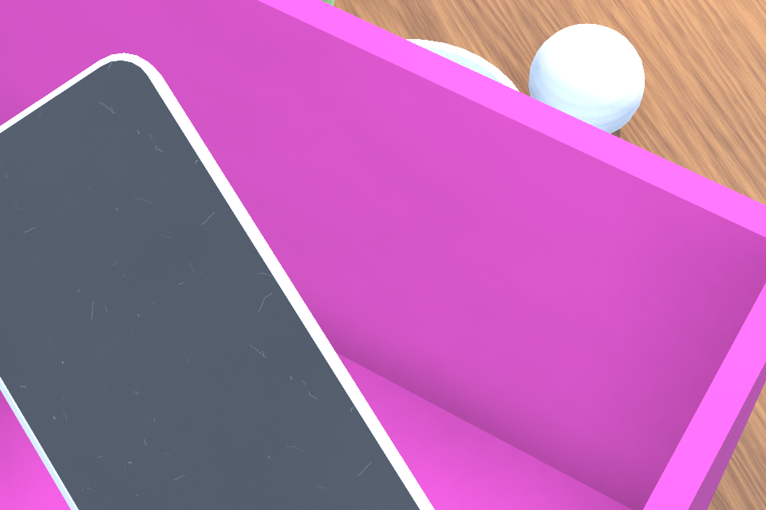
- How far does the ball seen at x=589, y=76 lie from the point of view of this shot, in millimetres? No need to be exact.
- 519 millimetres
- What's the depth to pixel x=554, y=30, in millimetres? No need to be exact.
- 576 millimetres
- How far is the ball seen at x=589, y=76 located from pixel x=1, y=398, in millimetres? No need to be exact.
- 219 millimetres
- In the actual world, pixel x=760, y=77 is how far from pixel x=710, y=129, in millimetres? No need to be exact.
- 30 millimetres
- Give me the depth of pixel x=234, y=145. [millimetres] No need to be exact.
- 428 millimetres
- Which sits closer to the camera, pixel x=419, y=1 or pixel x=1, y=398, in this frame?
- Pixel x=1, y=398
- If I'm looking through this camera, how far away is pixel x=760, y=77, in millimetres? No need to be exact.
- 564 millimetres
